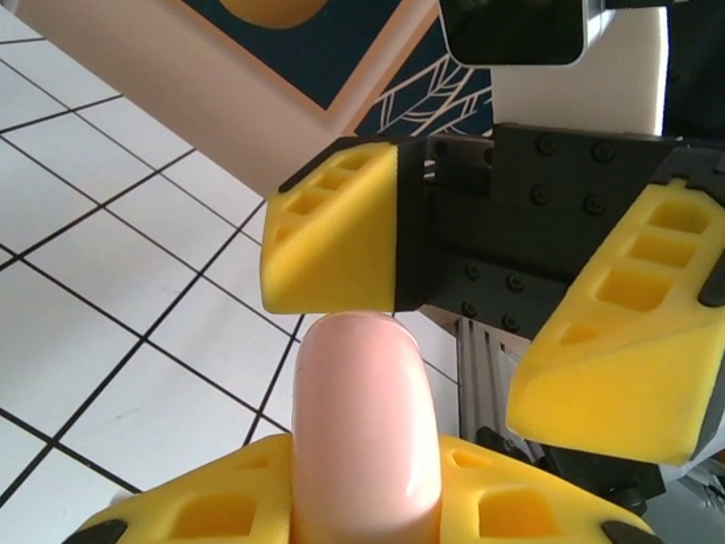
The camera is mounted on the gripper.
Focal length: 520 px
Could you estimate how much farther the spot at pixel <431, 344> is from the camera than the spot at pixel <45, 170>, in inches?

7.8

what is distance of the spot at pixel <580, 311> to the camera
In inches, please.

3.7

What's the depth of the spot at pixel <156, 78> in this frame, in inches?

25.6

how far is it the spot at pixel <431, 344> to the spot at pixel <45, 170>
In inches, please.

17.1

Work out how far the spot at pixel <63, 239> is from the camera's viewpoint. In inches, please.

15.3

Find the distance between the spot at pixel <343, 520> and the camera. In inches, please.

2.4

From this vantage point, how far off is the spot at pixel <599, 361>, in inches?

3.4

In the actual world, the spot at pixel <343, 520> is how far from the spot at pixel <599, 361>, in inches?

2.0

